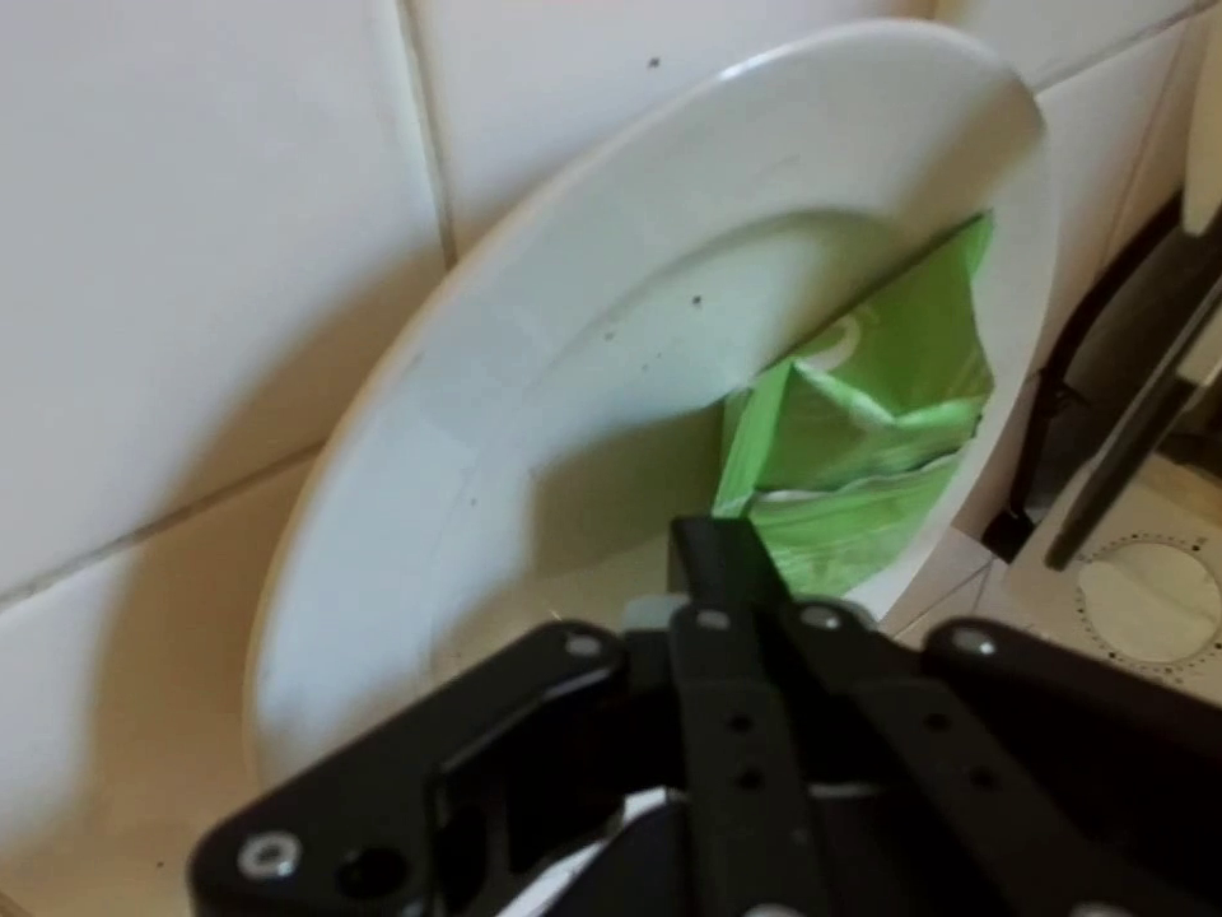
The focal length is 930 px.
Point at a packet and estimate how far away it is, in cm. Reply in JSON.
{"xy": [859, 440], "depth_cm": 18.8}
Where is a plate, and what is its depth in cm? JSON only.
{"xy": [442, 419], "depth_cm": 14.2}
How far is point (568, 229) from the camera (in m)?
0.135
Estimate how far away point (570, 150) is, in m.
0.148
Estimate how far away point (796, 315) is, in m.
0.192
